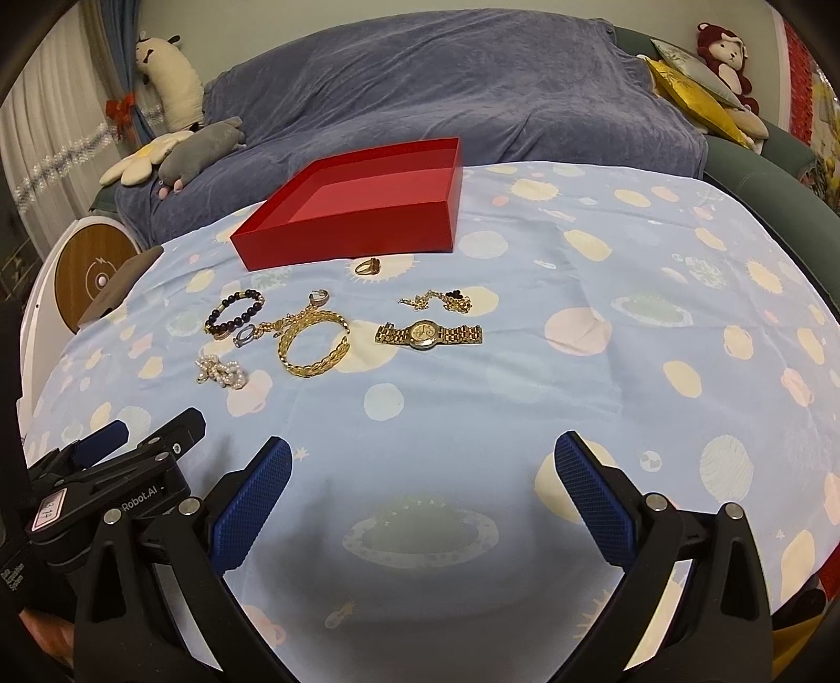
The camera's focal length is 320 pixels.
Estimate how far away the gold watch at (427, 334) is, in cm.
22.0
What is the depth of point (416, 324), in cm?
22.5
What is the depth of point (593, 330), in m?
0.201
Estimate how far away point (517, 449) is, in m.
0.157
